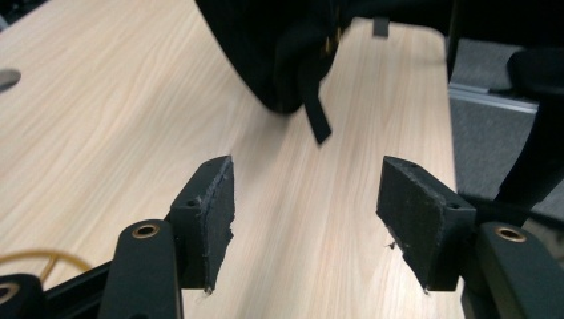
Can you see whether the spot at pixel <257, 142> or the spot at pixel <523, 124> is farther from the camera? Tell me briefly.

The spot at pixel <523, 124>, by depth.

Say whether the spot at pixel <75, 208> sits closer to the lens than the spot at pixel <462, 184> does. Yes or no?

Yes.

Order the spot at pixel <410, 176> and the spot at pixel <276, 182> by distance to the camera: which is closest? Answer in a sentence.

That's the spot at pixel <410, 176>.

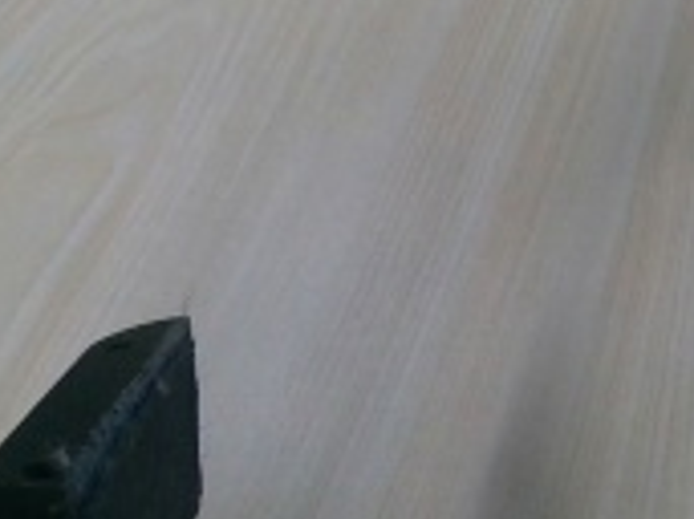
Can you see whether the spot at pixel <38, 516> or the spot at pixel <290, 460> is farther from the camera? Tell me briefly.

The spot at pixel <290, 460>, by depth.

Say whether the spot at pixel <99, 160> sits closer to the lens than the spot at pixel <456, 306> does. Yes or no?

No.

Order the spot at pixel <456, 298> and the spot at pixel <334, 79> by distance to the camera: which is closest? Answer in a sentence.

That's the spot at pixel <456, 298>.

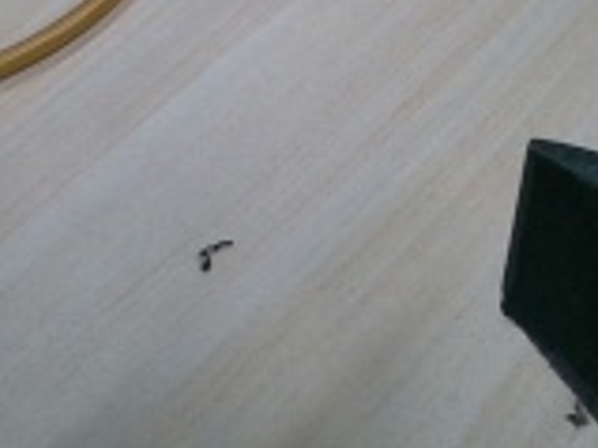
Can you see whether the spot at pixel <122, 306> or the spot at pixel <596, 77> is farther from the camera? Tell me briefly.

The spot at pixel <596, 77>, by depth.

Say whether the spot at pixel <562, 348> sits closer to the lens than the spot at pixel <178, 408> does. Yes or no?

Yes.

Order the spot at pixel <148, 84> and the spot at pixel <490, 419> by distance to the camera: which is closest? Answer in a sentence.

That's the spot at pixel <490, 419>.

